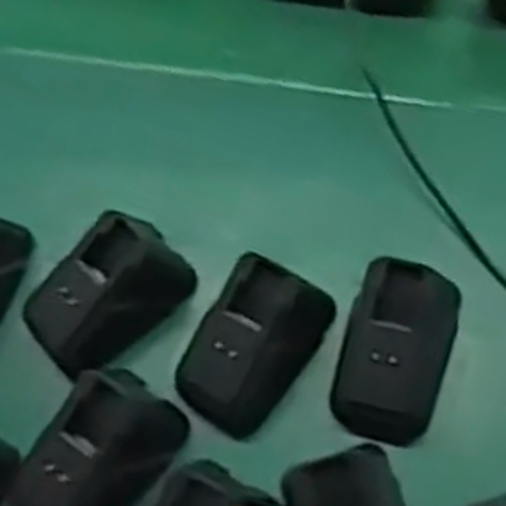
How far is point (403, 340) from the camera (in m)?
0.41
